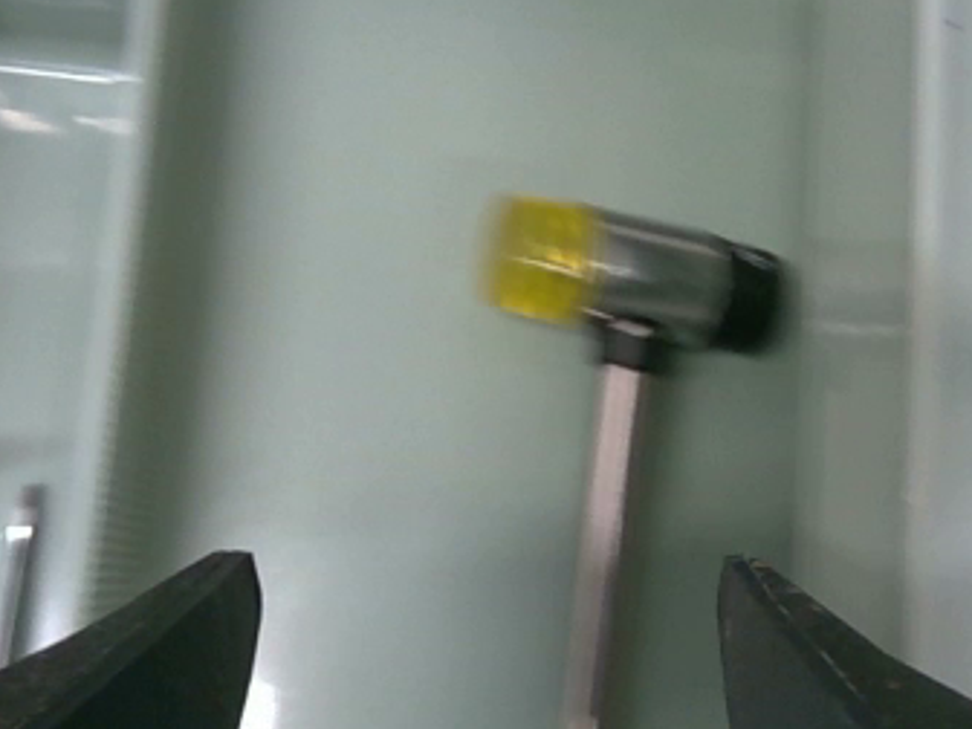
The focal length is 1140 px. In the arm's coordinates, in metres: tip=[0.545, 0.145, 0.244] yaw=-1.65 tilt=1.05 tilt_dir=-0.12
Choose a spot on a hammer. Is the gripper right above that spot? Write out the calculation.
Hammer: pixel (588, 591)
Spot straight below the gripper: (470, 603)
Error right in the picture ~ 0.024 m
Error up in the picture ~ 0.002 m
Picture right, in the arm's axes = (cos(yaw), sin(yaw)) = (cos(-1.65), sin(-1.65)) = (-0.079, -0.997)
Picture up, in the arm's axes = (-sin(yaw), cos(yaw)) = (0.997, -0.079)
Move = error right * picture right + error up * picture up = 0.024 * (-0.079, -0.997) + 0.002 * (0.997, -0.079) = (0.000, -0.024) m
Target = tip + move = (0.545, 0.145) + (0.000, -0.024) = (0.545, 0.121) m
Distance to move = sqrt(0.000**2 + (-0.024)**2) = 0.024 m
Lined up (within 0.02 m)? 0.024 >= 0.02, so no
